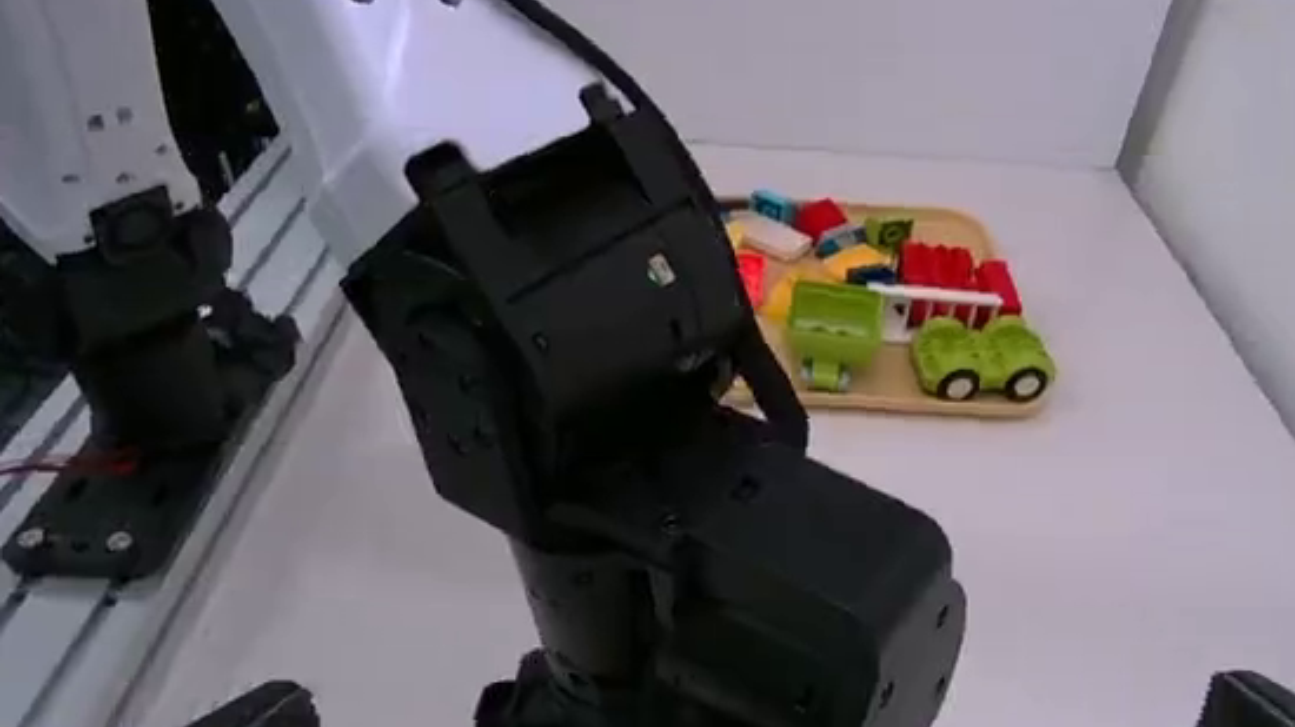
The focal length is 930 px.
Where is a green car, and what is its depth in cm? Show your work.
Position in the image: (1001, 358)
Opposite edges: (912, 359), (1051, 359)
Span in the image = 1051 − 912 = 139 px
Actual span ≈ 9.4 cm
Distance = focal length × actual span ÷ span in the image = 930 × 9.4 ÷ 139 = 62.9 cm
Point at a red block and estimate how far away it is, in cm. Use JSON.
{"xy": [818, 215], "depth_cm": 76.9}
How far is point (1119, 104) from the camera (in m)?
0.899
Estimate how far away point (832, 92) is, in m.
0.889
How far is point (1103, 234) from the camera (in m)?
0.843
